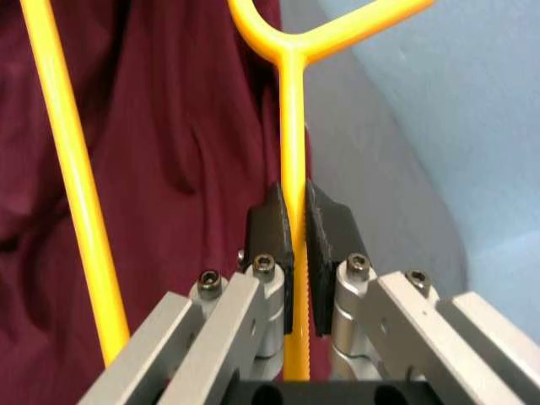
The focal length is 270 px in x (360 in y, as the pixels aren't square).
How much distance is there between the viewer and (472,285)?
512mm

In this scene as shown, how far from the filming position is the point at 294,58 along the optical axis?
126mm

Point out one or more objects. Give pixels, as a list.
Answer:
- yellow hanger [293, 126]
- red garment [177, 153]
